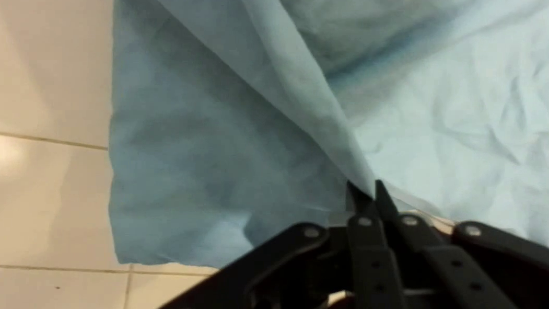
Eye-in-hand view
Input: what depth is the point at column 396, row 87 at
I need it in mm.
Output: 260mm
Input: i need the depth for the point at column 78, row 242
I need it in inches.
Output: 11.7in
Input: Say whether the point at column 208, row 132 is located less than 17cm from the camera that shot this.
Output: no
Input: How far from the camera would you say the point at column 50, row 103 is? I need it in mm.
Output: 244mm
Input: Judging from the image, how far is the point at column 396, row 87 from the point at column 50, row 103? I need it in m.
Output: 0.221m
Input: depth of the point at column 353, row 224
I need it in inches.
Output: 4.9in
